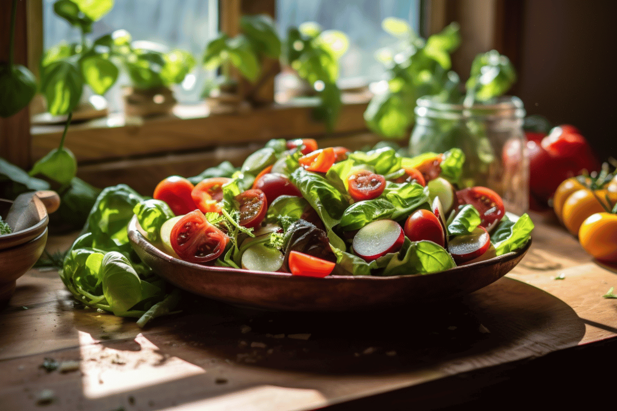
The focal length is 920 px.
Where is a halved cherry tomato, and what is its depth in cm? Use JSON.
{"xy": [197, 238], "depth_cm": 64.8}
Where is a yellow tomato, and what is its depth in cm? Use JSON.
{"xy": [564, 194], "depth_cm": 87.2}
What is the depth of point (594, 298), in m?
0.712
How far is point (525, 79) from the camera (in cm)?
111.9
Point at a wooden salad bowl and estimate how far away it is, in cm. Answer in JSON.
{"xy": [319, 287], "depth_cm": 60.7}
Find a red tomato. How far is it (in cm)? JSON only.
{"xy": [546, 172], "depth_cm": 92.4}
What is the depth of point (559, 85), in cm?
106.8
